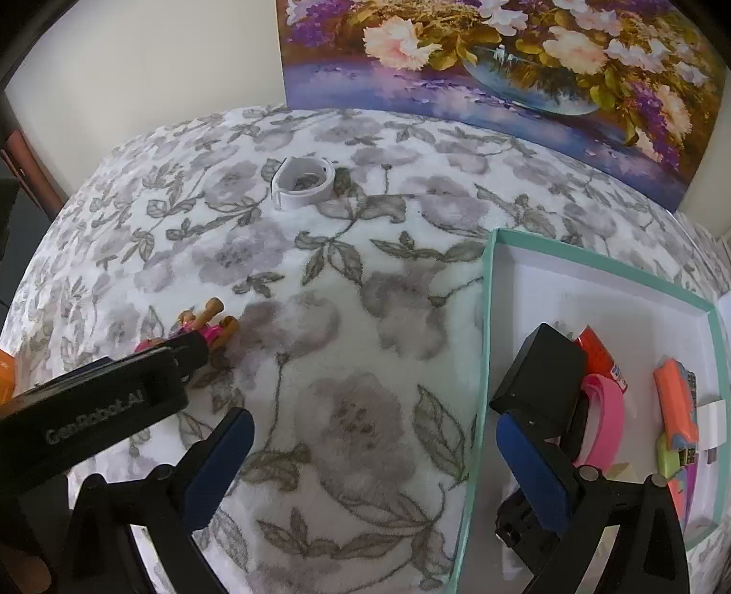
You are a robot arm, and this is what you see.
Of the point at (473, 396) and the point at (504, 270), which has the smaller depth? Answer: the point at (473, 396)
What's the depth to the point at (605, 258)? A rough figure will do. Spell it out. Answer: six inches
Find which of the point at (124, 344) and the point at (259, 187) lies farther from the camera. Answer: the point at (259, 187)
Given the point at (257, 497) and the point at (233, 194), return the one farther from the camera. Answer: the point at (233, 194)
